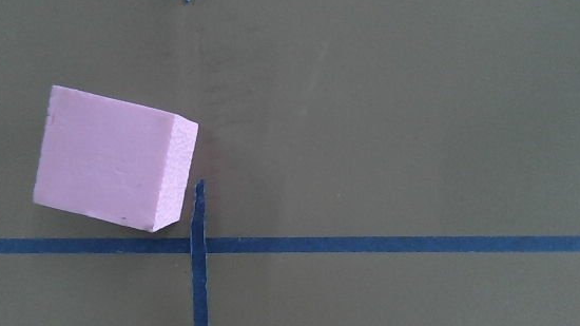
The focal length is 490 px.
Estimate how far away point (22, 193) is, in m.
0.301
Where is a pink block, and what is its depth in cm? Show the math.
Location: (115, 160)
Opposite edges: (42, 144), (186, 178)
Size in the image = √((186 − 42)² + (178 − 144)²) = 148 px
Physical size ≈ 7.7 cm
Depth = focal length × physical size ÷ size in the image = 490 × 7.7 ÷ 148 = 25.5 cm
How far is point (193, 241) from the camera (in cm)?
30.0
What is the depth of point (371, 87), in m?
0.289
